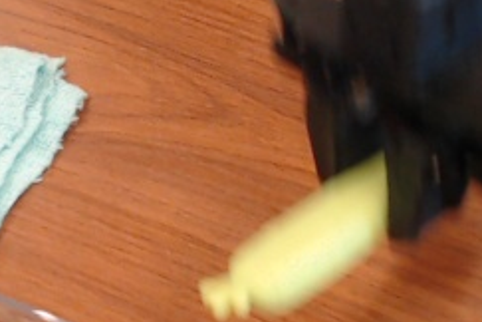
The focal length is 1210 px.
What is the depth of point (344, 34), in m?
0.344
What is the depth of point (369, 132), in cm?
38.3
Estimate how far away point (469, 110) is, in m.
0.332
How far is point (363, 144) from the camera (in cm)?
38.4
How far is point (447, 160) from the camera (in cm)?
34.2
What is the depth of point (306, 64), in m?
0.380
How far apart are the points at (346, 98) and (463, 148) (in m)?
0.040
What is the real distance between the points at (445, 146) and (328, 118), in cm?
4.1
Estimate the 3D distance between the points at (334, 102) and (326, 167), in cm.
3.2
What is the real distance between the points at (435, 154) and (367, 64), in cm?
3.2
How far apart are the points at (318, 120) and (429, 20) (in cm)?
6.6
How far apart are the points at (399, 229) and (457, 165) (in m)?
0.036
